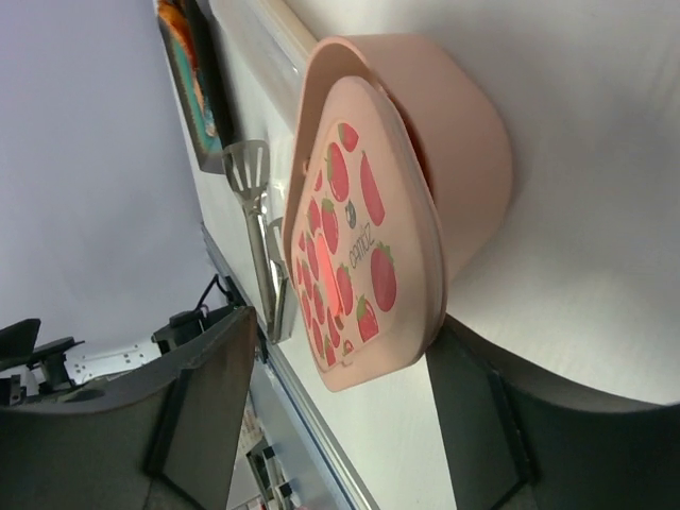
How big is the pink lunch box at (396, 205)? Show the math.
Actual size ≈ 13.3 cm
Opposite edges: (372, 377), (421, 36)
Apparent size = √((421 − 372)² + (377 − 36)²) = 345 px
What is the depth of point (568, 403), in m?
0.063
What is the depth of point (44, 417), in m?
0.044
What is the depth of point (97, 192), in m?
0.816
